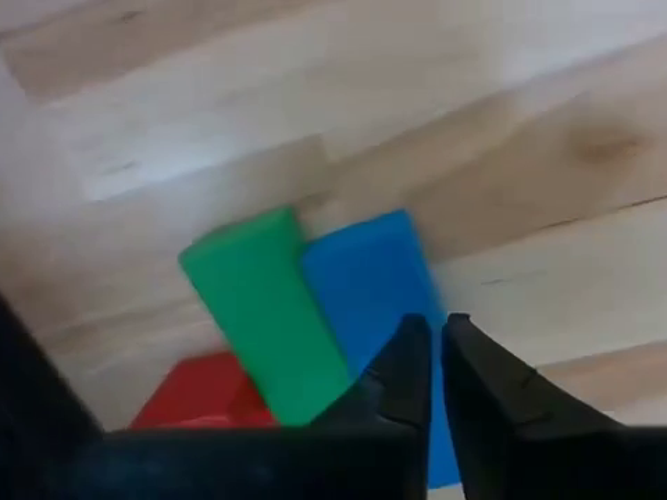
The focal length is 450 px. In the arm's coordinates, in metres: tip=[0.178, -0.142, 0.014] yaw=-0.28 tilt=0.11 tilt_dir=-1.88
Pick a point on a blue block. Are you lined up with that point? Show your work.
Blue block: pixel (366, 270)
Where the gripper would land: (433, 301)
Gap right in the image ≈ -0.018 m
Gap up in the image ≈ 0.009 m
Image right, in the arm's axes = (cos(yaw), sin(yaw)) = (cos(-0.28), sin(-0.28)) = (0.961, -0.276)
Image up, in the arm's axes = (-sin(yaw), cos(yaw)) = (0.276, 0.961)
Move = gap right × image right + gap up × image up = -0.018 × (0.961, -0.276) + 0.009 × (0.276, 0.961) = (-0.015, 0.014) m
Target = tip + move = (0.178, -0.142) + (-0.015, 0.014) = (0.163, -0.128) m
Length of the move = √((-0.015)² + 0.014²) = 0.021 m
Lined up (within 0.02 m)? 0.021 ≥ 0.02, so no
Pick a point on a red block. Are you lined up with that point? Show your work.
Red block: pixel (207, 397)
Where the gripper would land: (433, 301)
Gap right in the image ≈ -0.062 m
Gap up in the image ≈ -0.025 m
Image right, in the arm's axes = (cos(yaw), sin(yaw)) = (cos(-0.28), sin(-0.28)) = (0.961, -0.276)
Image up, in the arm's axes = (-sin(yaw), cos(yaw)) = (0.276, 0.961)
Move = gap right × image right + gap up × image up = -0.062 × (0.961, -0.276) + (-0.025) × (0.276, 0.961) = (-0.066, -0.007) m
Target = tip + move = (0.178, -0.142) + (-0.066, -0.007) = (0.112, -0.149) m
Length of the move = √((-0.066)² + (-0.007)²) = 0.066 m
Lined up (within 0.02 m)? 0.066 ≥ 0.02, so no
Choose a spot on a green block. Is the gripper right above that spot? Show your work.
Green block: pixel (242, 263)
Where the gripper would land: (433, 301)
Gap right in the image ≈ -0.049 m
Gap up in the image ≈ 0.013 m
Image right, in the arm's axes = (cos(yaw), sin(yaw)) = (cos(-0.28), sin(-0.28)) = (0.961, -0.276)
Image up, in the arm's axes = (-sin(yaw), cos(yaw)) = (0.276, 0.961)
Move = gap right × image right + gap up × image up = -0.049 × (0.961, -0.276) + 0.013 × (0.276, 0.961) = (-0.044, 0.026) m
Target = tip + move = (0.178, -0.142) + (-0.044, 0.026) = (0.134, -0.116) m
Length of the move = √((-0.044)² + 0.026²) = 0.051 m
Lined up (within 0.02 m)? 0.051 ≥ 0.02, so no
